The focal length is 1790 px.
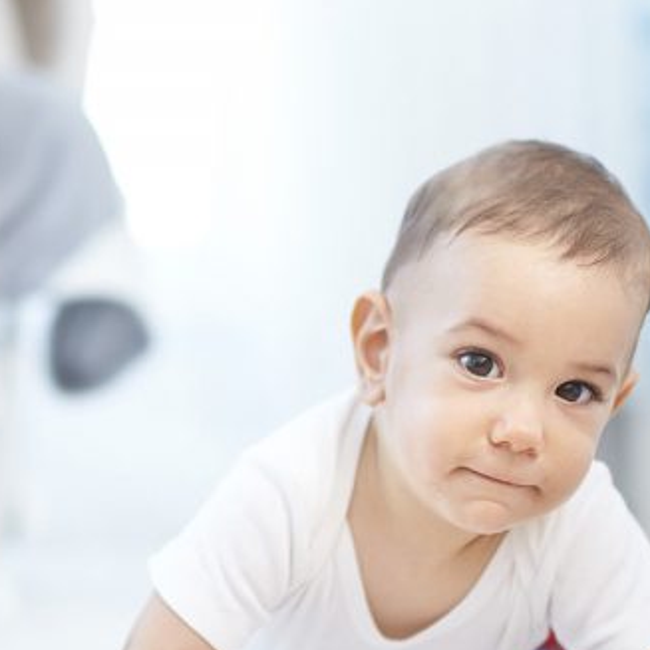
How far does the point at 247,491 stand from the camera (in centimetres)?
91

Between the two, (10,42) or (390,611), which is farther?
(10,42)

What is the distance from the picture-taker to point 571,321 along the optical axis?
0.82 meters

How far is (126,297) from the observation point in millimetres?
1696

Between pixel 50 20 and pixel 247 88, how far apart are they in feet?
1.71

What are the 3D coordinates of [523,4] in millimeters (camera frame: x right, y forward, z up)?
(252, 2325, 408)

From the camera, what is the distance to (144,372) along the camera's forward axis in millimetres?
2485

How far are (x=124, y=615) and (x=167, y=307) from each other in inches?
31.7

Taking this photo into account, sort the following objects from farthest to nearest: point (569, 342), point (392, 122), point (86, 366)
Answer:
1. point (392, 122)
2. point (86, 366)
3. point (569, 342)

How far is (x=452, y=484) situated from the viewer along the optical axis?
0.85 m

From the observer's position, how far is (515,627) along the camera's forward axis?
0.95 meters

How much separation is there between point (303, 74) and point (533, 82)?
0.29m

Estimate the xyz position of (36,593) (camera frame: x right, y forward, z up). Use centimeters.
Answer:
(-30, 186, -28)

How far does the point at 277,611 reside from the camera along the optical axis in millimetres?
942

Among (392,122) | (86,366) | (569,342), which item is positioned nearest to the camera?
(569,342)

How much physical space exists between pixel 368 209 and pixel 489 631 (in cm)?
127

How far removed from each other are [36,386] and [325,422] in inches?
59.4

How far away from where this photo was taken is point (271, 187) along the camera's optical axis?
2331mm

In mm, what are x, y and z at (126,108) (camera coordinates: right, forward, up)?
(-261, 2346, 285)

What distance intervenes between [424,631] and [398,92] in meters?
1.42

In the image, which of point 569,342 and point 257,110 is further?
point 257,110

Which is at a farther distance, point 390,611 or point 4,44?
point 4,44

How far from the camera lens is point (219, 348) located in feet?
7.91
